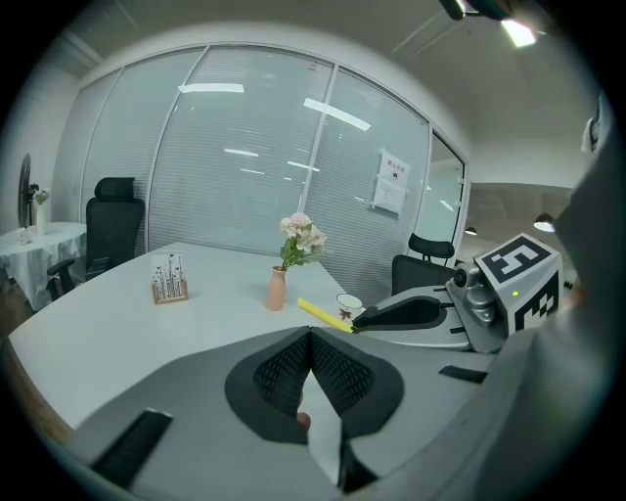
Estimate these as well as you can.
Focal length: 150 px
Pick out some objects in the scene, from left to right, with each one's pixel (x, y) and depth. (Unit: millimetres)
pink vase: [276, 290]; 424 mm
white flower bouquet: [304, 241]; 384 mm
white paper sign: [390, 191]; 1106 mm
black office chair: [408, 272]; 861 mm

